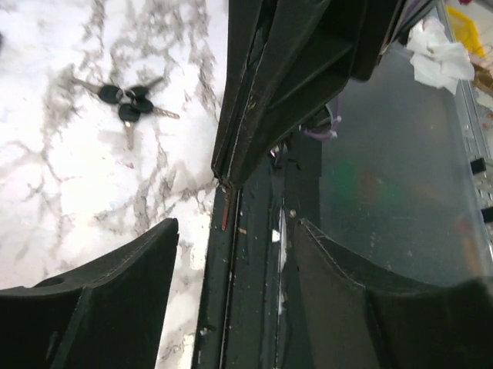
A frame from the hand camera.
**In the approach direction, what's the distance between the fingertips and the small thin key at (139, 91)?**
265 millimeters

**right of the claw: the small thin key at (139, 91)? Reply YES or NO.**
NO

